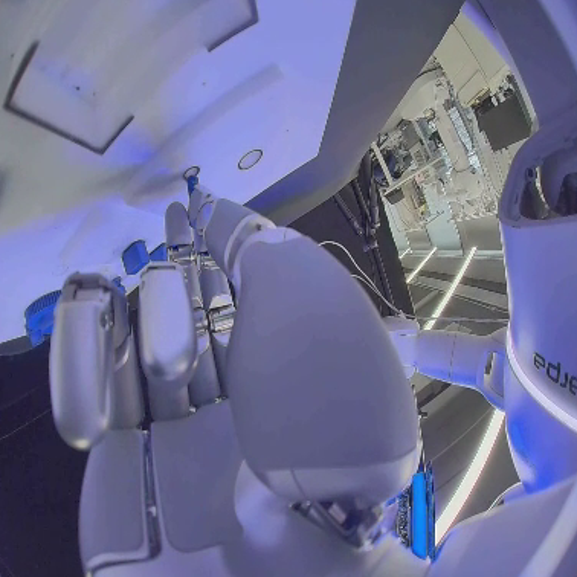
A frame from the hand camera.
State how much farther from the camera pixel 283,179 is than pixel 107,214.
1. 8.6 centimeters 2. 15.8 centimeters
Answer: 2
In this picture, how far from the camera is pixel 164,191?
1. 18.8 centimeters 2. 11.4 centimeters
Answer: 2
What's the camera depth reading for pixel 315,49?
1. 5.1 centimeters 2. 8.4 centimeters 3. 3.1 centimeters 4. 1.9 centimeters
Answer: 2
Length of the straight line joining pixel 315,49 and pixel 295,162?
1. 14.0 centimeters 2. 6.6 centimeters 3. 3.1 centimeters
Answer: 1
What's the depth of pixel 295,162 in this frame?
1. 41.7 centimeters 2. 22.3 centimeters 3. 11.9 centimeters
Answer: 2
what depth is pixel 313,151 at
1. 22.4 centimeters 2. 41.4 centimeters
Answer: 1
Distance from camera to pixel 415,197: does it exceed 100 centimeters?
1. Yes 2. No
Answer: 1
